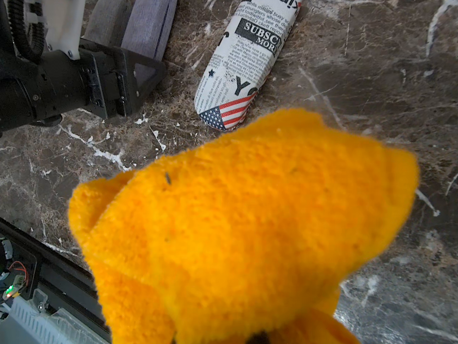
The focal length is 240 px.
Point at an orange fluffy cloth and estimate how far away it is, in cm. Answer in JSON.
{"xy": [222, 239], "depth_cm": 6.5}
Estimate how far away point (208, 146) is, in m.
0.075
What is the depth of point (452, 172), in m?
0.193
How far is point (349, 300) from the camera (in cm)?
21.4
